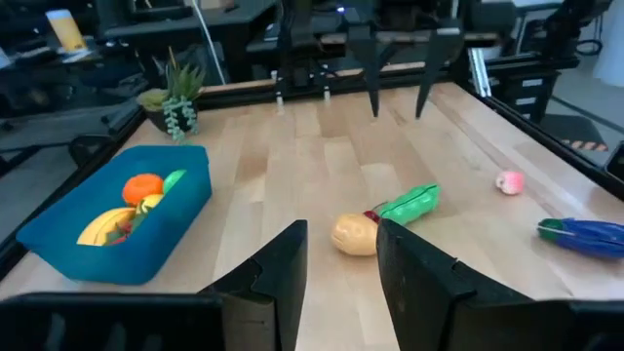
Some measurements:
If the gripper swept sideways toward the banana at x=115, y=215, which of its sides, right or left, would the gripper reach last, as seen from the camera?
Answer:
left
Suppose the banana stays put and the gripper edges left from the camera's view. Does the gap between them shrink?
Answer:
yes
